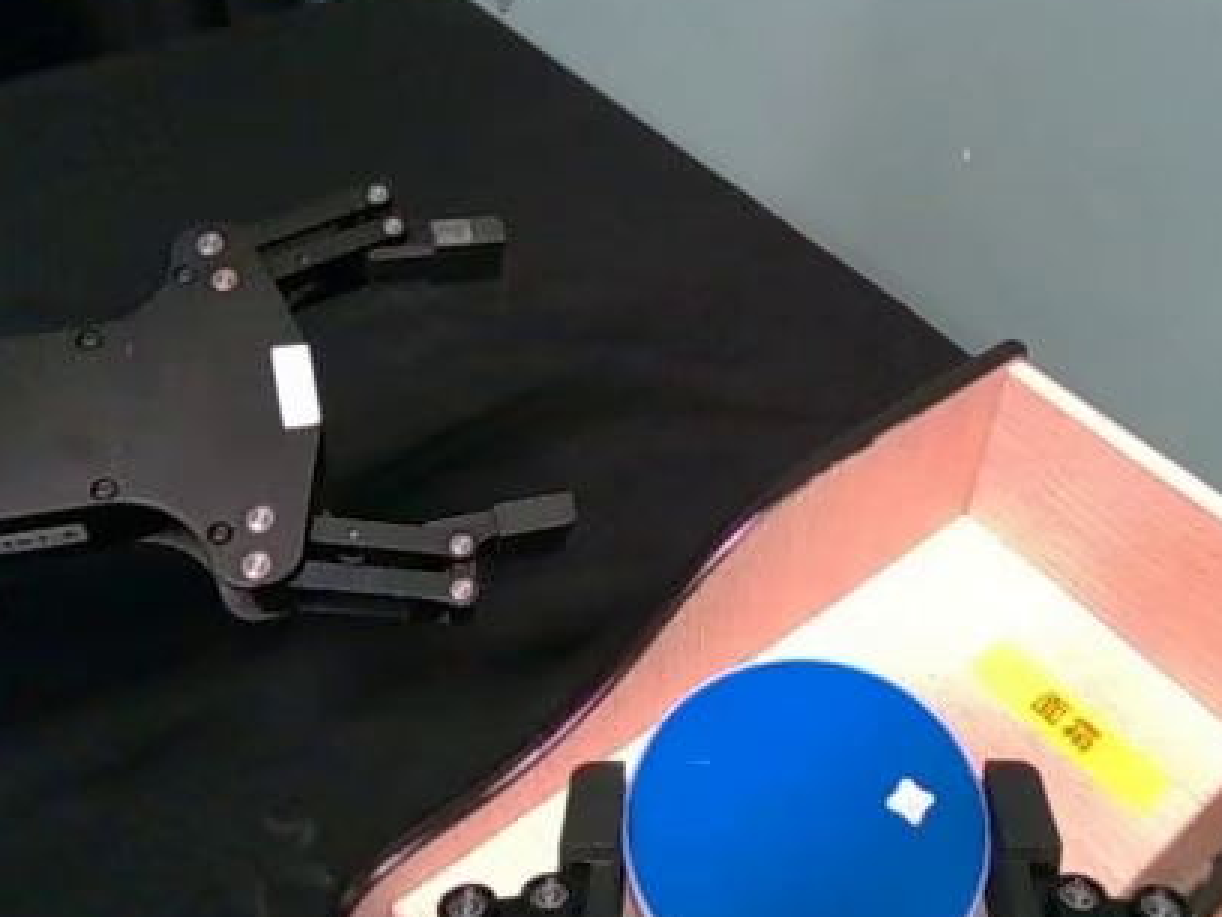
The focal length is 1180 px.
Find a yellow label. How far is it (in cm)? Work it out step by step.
Pixel: (1013, 675)
Edges: (985, 653), (1158, 801)
Span in the image = √((1158 − 985)² + (801 − 653)²) = 228 px
Actual span ≈ 5.0 cm
Depth = focal length × actual span ÷ span in the image = 1180 × 5.0 ÷ 228 = 25.9 cm
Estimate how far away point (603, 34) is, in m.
0.62
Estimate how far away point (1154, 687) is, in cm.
28.2
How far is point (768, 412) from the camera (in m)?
0.47
